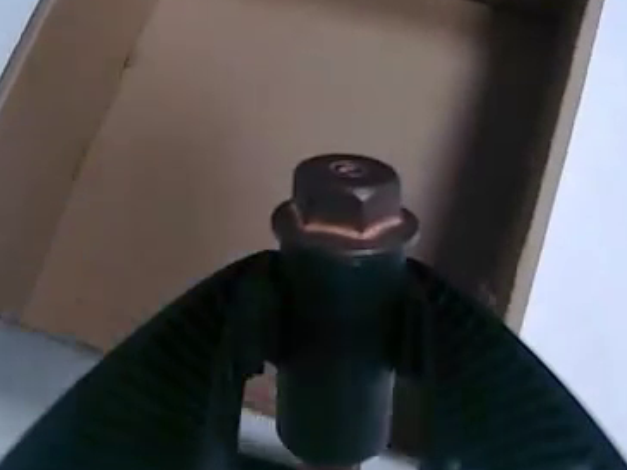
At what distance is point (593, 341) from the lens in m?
0.229

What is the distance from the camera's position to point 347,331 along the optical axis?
0.403 ft

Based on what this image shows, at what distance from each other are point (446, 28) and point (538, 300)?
97 millimetres

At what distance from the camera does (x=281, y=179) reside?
0.828 feet

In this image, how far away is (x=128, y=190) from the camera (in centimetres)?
26.0

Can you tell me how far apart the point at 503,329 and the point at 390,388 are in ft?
0.094

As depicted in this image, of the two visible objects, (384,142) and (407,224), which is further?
(384,142)

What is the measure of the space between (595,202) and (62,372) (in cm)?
17.3

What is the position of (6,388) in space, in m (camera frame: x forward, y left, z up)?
(0.249, 0.093, -0.046)

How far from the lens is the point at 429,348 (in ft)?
0.359

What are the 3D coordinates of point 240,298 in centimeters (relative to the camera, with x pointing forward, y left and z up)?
(12.1, 1.1, -1.0)

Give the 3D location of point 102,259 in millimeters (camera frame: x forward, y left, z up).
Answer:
(254, 67, -7)

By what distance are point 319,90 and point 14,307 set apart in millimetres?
118

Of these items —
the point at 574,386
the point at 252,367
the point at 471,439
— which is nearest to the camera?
the point at 471,439

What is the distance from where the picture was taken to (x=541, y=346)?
23.1 cm

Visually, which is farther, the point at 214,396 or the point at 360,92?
the point at 360,92

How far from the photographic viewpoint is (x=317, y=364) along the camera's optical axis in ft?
0.415

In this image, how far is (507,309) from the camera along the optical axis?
7.28 inches

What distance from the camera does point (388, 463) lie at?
22.7 centimetres

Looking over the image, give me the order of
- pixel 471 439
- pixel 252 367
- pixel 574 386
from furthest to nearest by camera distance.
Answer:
pixel 574 386, pixel 252 367, pixel 471 439

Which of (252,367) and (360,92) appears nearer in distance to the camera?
(252,367)

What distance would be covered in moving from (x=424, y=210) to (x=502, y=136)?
0.035 meters

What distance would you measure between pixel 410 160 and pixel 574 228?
0.182 feet
